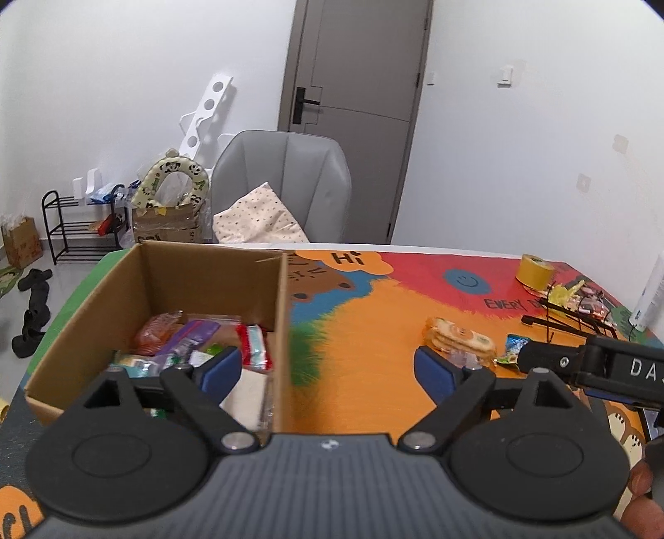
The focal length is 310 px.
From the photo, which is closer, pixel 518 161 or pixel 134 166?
pixel 518 161

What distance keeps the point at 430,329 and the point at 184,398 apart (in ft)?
1.037

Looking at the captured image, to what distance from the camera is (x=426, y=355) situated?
0.130m

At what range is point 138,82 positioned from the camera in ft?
4.278

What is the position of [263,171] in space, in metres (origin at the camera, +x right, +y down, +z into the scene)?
(-0.224, -0.360, 0.995)

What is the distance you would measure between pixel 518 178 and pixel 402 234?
106.5cm

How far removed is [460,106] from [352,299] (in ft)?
4.703

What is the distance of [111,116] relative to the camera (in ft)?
4.446

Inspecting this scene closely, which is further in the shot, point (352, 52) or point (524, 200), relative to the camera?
point (352, 52)

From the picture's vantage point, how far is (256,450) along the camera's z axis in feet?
0.188

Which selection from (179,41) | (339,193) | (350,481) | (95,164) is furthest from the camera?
(95,164)

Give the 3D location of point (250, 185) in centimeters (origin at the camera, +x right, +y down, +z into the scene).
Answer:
(-26.8, -31.0, 99.1)

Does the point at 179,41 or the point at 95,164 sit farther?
the point at 95,164

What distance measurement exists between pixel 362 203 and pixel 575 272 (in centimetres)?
151.7

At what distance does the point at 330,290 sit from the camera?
43.6cm

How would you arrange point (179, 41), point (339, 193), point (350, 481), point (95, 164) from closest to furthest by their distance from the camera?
point (350, 481) < point (339, 193) < point (179, 41) < point (95, 164)

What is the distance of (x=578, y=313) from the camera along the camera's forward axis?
0.441 metres

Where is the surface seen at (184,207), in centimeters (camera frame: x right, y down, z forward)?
(-76.8, -37.3, 148.9)

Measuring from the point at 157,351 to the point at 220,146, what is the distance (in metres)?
1.709

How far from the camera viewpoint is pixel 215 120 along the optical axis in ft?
5.127

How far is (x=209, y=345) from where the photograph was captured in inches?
9.85

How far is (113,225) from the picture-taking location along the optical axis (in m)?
1.560

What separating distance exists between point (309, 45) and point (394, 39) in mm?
546
